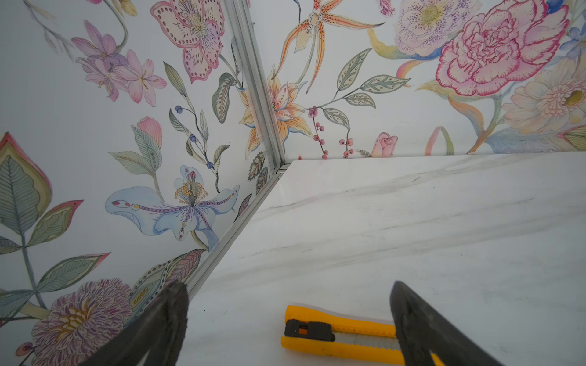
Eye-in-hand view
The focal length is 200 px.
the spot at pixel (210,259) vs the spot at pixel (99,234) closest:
the spot at pixel (99,234)
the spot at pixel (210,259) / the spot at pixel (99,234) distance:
156 mm
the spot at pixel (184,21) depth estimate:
341 mm
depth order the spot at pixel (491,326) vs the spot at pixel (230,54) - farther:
the spot at pixel (230,54)
